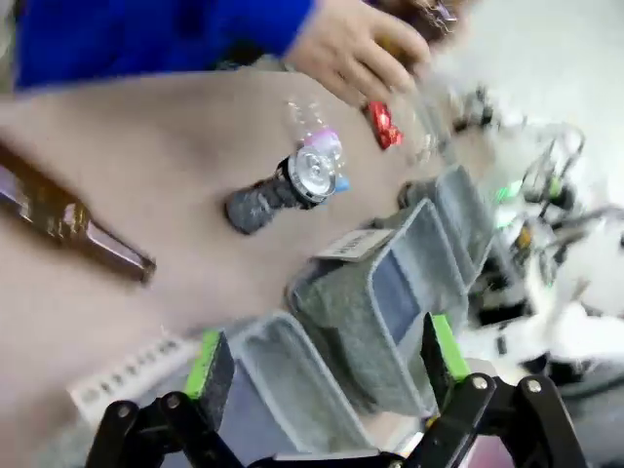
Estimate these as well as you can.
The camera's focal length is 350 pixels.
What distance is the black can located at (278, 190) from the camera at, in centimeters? Roughly 35.2 centimeters
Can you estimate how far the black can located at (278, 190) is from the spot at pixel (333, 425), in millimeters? Roughly 266 millimeters
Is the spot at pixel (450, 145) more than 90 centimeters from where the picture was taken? Yes
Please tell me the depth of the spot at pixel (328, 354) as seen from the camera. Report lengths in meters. Roughly 0.427 meters
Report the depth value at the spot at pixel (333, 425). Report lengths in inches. Roughly 14.2 inches
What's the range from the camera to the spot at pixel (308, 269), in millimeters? Roughly 468 millimeters
